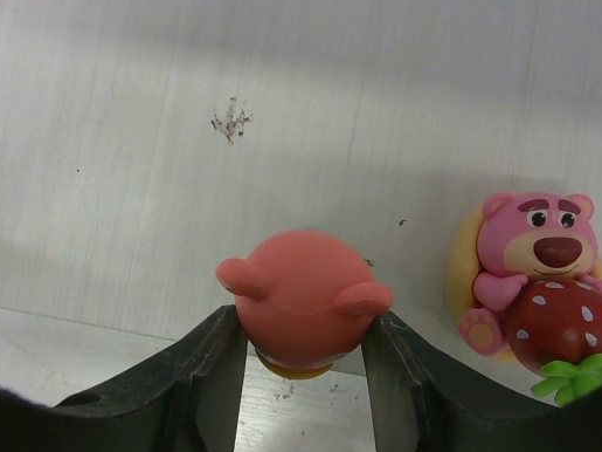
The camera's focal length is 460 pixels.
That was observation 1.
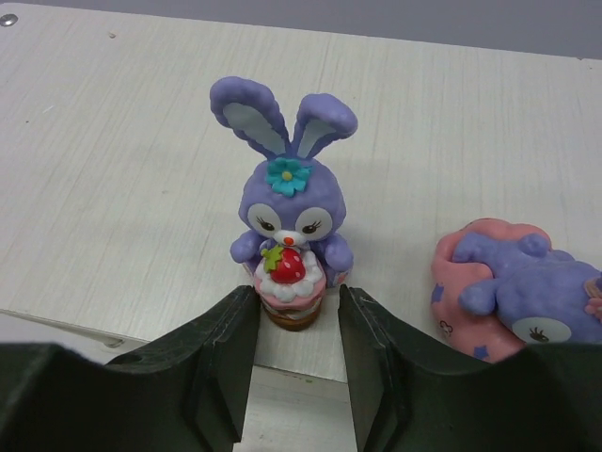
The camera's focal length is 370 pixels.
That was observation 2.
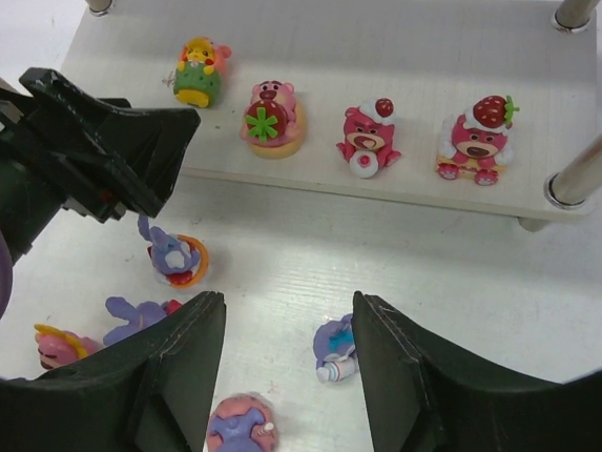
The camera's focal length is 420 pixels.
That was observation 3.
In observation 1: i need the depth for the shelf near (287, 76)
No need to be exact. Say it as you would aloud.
nineteen centimetres
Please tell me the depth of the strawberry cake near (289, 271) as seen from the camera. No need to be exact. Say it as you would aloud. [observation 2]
twelve centimetres
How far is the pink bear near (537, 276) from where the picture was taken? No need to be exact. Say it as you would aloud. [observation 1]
fourteen centimetres
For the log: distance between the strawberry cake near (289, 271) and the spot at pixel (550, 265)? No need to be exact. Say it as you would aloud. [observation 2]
eight centimetres
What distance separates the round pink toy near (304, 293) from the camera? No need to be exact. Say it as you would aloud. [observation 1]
twelve centimetres
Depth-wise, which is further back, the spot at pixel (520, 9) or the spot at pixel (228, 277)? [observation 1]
the spot at pixel (520, 9)
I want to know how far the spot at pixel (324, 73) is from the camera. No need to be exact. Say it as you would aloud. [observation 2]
twenty-one centimetres
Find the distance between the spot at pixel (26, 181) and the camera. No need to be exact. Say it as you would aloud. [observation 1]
nineteen centimetres
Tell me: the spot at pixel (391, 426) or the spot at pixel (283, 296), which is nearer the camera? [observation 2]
the spot at pixel (391, 426)
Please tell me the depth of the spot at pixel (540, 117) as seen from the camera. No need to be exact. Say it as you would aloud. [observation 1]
eighteen centimetres
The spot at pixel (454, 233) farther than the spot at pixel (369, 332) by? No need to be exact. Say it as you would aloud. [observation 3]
twenty-five centimetres
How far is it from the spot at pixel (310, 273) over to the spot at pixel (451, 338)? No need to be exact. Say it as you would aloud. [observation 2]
six centimetres
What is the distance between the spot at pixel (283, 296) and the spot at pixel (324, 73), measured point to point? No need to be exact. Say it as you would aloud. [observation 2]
fourteen centimetres
